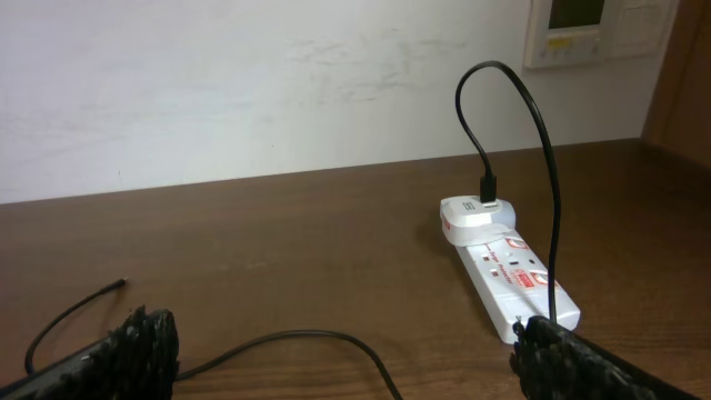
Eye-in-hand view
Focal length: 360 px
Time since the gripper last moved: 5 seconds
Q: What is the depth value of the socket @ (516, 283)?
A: Approx. 31.3 cm.
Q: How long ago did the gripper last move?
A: 5 seconds ago.
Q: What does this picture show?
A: A white power strip with a USB charger plugged into it and a black cable sits on a brown wooden surface against a white wall, with two dark gripper fingers at the bottom edge.
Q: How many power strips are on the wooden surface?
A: There is one power strip.
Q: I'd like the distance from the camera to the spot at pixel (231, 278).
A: Approx. 39.1 cm.
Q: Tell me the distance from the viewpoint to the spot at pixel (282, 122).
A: Approx. 58.8 cm.
